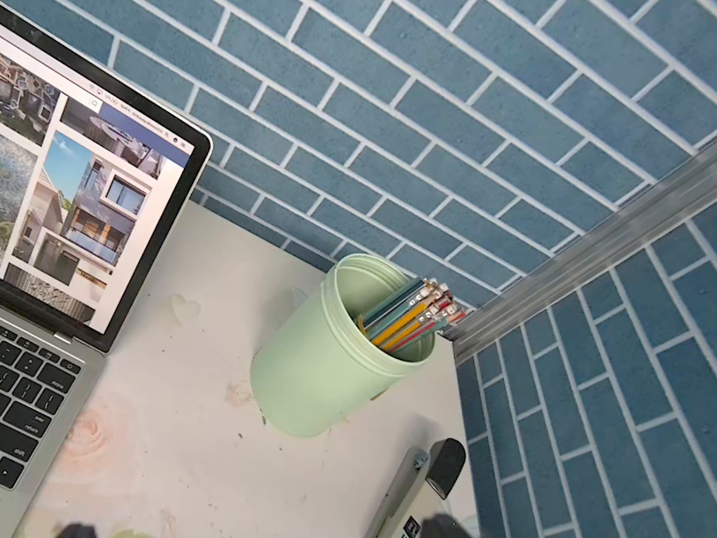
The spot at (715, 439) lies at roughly 19.6 inches from the camera.
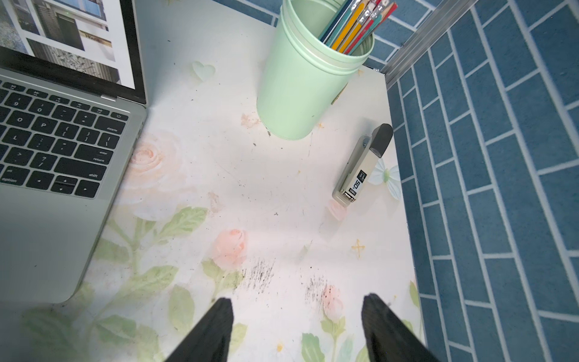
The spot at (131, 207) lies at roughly 9.3 inches from the camera.
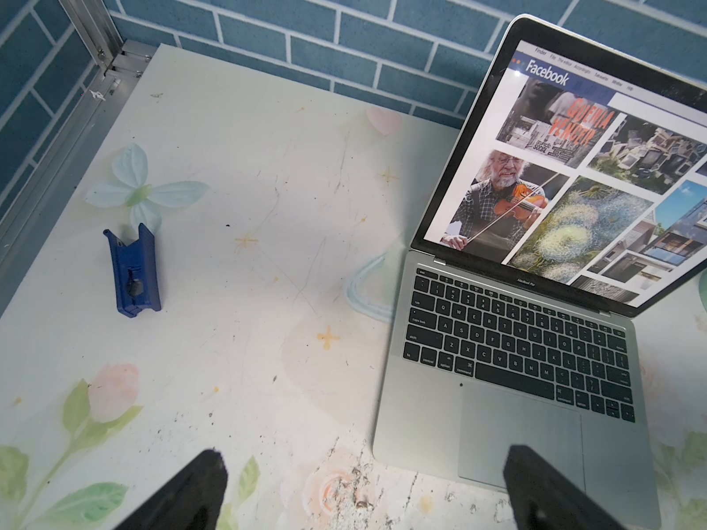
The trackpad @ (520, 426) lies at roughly 11.4 inches from the camera.
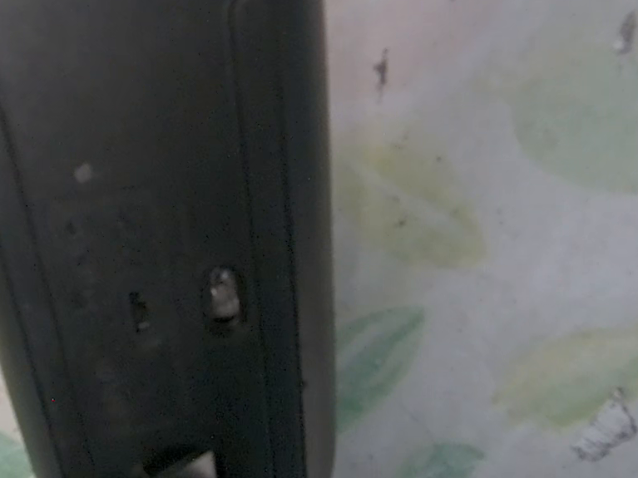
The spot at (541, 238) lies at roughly 5.1 inches from the camera.
